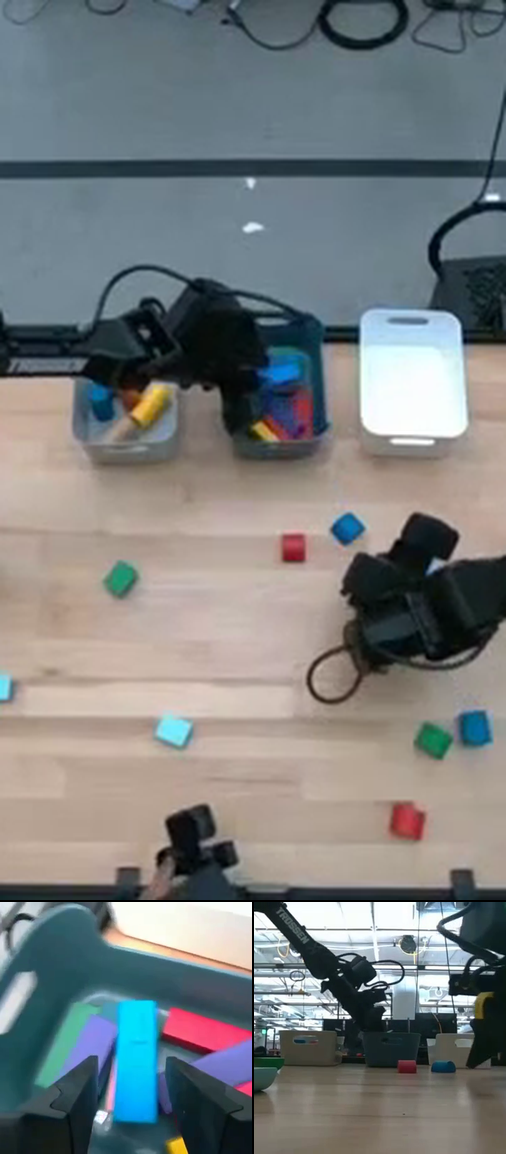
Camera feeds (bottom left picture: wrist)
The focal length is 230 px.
Input: Where is the green bar at (66, 1035) left-right relative to the gripper fingers, and how far, in centimeters?
Output: left 4.5
Input: By how much, and which way, is the red bar at (204, 1031) off to the side of the gripper, in centimeters?
Output: right 5.7
Input: In which direction and by how much should the end effector translate sideways to align with the cyan bar at (137, 1059), in centimeters?
Output: right 0.5
Input: how far ahead along the gripper direction is the cyan bar at (137, 1059)
(in centimeters) Just the number.
Output: 2.2
Input: The purple bar at (89, 1045): nearer than 10 cm to the end effector's fingertips?
Output: Yep
